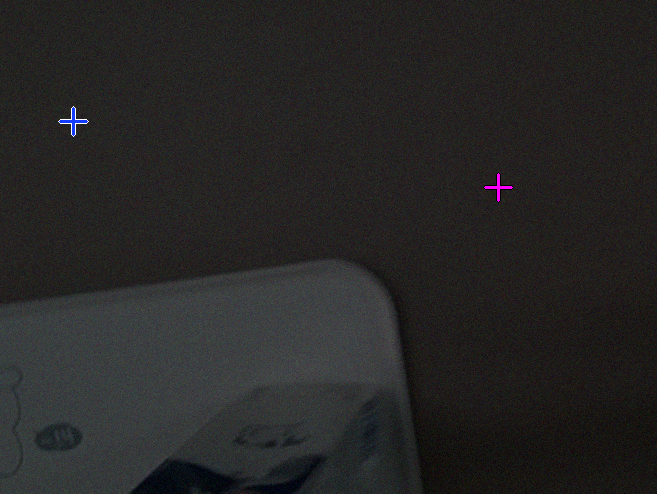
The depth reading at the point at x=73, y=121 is 18.4 in.
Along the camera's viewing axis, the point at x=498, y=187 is 16.3 in out.
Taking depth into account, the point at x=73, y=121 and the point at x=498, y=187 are 9.3 in apart.
